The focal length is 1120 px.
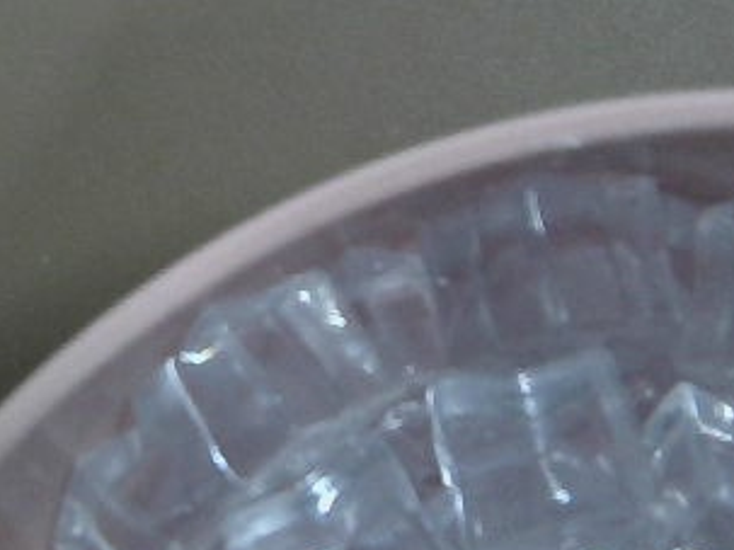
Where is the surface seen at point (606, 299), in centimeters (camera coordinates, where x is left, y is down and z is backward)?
(-3.5, 0.3, -16.9)

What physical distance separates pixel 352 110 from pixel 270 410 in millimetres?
61

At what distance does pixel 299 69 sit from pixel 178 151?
0.087 ft

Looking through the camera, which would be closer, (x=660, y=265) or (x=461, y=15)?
(x=660, y=265)

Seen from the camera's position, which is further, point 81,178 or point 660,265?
point 81,178

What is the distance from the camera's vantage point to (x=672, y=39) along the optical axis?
20.2cm

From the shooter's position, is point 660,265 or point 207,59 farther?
point 207,59

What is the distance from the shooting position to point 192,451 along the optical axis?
16.5cm

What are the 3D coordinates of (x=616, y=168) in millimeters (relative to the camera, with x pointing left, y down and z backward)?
(-39, -17, -178)

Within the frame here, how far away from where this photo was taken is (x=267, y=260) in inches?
6.86

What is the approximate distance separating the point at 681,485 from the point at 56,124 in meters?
0.119

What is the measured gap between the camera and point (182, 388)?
6.56 inches

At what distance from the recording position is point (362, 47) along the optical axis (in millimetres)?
199

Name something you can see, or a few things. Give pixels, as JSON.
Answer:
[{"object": "small clear ice cubes", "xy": [531, 468]}]

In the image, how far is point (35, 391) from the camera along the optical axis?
0.593 ft

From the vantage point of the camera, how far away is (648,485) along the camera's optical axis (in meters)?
0.165

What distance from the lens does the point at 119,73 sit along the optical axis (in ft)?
0.646
